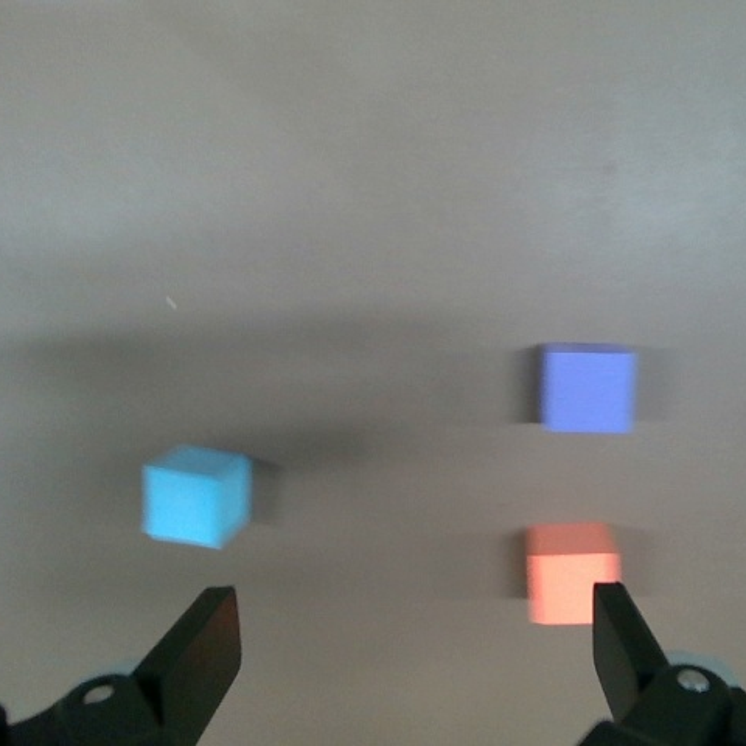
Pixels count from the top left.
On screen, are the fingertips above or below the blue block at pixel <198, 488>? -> The fingertips appear below the blue block at pixel <198, 488> in the picture.
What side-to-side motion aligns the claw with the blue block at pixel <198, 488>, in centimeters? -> 19.2 centimeters to the left or so.
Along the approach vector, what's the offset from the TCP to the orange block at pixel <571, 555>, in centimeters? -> Looks like 29.2 centimeters.
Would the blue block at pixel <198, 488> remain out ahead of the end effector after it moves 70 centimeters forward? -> No.
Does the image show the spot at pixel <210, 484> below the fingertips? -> No.
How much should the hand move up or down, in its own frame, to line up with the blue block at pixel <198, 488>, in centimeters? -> The TCP, moving up or down in the gripper's own frame to center on the blue block at pixel <198, 488>, needs to go 6.6 centimeters down.
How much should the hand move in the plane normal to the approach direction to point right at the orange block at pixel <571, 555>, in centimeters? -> Go 10.3 centimeters to the right and 11.6 centimeters down.
